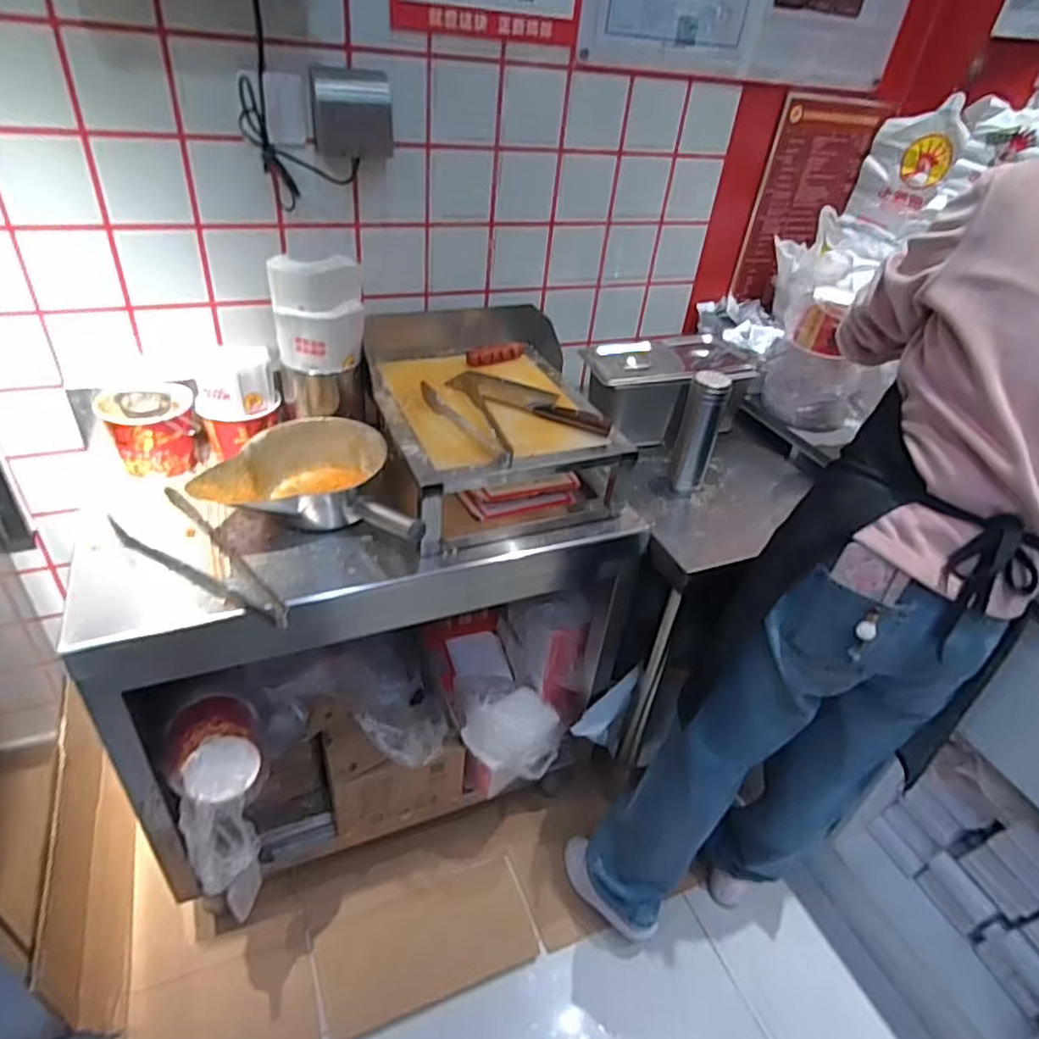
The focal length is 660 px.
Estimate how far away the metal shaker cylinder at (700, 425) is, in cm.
111.3
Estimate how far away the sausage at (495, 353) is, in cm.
119.5
